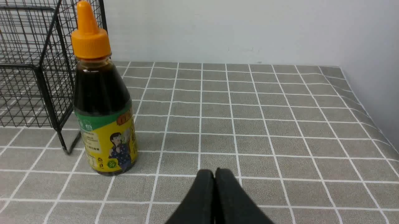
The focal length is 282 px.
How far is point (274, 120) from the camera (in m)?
0.431
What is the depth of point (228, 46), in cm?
57.8
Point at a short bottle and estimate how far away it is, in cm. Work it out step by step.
Location: (102, 115)
Edges: (74, 94), (123, 81)
Size in the image = √((123 - 74)² + (94 - 81)²) = 51 px
Actual size ≈ 4.6 cm
Depth = focal length · actual size / size in the image = 282 · 4.6 / 51 = 25.4 cm
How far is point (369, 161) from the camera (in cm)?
36.6
